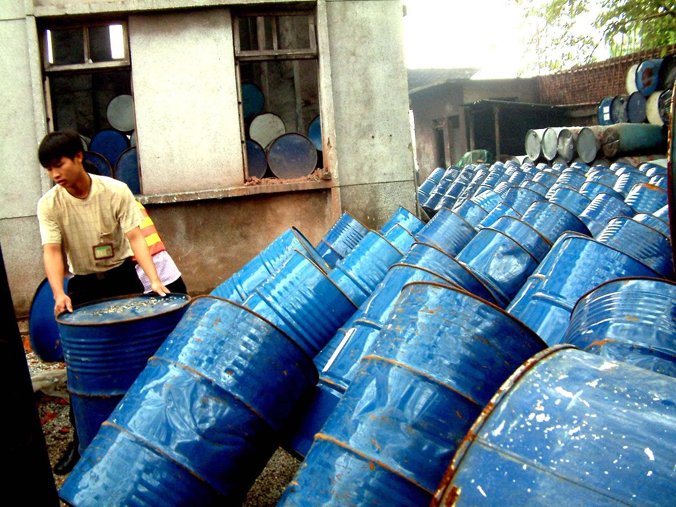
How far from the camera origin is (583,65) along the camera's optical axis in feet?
54.2

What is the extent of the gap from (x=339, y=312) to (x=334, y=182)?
328 cm

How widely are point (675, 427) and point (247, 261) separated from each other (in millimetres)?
5149

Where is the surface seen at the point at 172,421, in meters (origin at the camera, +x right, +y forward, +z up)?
(-0.54, 1.91, -0.54)

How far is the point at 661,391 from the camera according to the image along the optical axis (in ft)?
3.82

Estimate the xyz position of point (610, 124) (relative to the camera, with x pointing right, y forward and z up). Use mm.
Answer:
(5699, 12344, 2705)

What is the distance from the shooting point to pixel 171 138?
5695 millimetres

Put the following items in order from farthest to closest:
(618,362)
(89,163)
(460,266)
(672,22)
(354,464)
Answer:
(672,22)
(89,163)
(460,266)
(354,464)
(618,362)

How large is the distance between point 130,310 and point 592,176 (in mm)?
5501

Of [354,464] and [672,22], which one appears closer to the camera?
[354,464]

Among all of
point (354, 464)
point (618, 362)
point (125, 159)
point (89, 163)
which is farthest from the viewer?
point (125, 159)

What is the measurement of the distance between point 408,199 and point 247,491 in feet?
14.2

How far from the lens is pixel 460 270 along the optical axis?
258 cm

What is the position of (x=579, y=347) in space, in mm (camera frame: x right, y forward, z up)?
(769, 1874, -300)

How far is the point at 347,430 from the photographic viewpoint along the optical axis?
5.28 feet

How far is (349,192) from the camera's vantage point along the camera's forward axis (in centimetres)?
590

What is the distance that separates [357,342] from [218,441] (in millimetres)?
692

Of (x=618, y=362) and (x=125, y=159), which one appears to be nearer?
(x=618, y=362)

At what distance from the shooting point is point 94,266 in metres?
3.12

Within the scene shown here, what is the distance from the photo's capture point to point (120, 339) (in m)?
2.50

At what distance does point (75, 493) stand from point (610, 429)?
5.16 ft

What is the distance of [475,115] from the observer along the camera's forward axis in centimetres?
1636

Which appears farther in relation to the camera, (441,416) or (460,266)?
(460,266)
